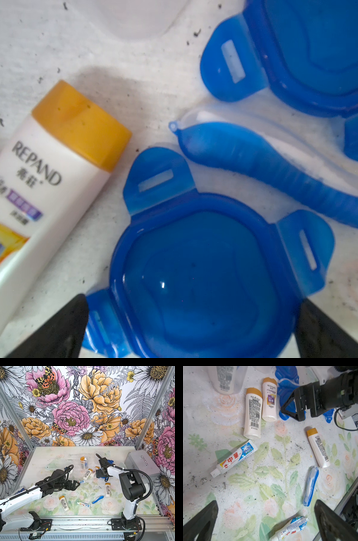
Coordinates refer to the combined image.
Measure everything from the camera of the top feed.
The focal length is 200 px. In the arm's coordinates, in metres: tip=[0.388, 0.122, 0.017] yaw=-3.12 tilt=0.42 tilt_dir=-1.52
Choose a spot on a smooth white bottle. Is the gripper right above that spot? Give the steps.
Smooth white bottle: pixel (30, 201)
Going straight down, the gripper lands at: (188, 301)
Gap right in the image ≈ -0.062 m
Gap up in the image ≈ 0.045 m
Image right, in the arm's axes = (cos(yaw), sin(yaw)) = (cos(-3.12), sin(-3.12)) = (-1.000, -0.022)
Image up, in the arm's axes = (-sin(yaw), cos(yaw)) = (0.022, -1.000)
Move = gap right × image right + gap up × image up = -0.062 × (-1.000, -0.022) + 0.045 × (0.022, -1.000) = (0.063, -0.044) m
Target = tip + move = (0.388, 0.122) + (0.063, -0.044) = (0.451, 0.078) m
Distance to move = √(0.063² + (-0.044)²) = 0.077 m
Lined up (within 0.02 m)? 0.077 ≥ 0.02, so no
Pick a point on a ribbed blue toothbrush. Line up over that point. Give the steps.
Ribbed blue toothbrush: pixel (294, 176)
Going straight down, the gripper lands at: (188, 301)
Gap right in the image ≈ 0.046 m
Gap up in the image ≈ 0.056 m
Image right, in the arm's axes = (cos(yaw), sin(yaw)) = (cos(-3.12), sin(-3.12)) = (-1.000, -0.022)
Image up, in the arm's axes = (-sin(yaw), cos(yaw)) = (0.022, -1.000)
Move = gap right × image right + gap up × image up = 0.046 × (-1.000, -0.022) + 0.056 × (0.022, -1.000) = (-0.045, -0.057) m
Target = tip + move = (0.388, 0.122) + (-0.045, -0.057) = (0.343, 0.065) m
Distance to move = √((-0.045)² + (-0.057)²) = 0.073 m
Already lined up (within 0.02 m)? 0.073 ≥ 0.02, so no
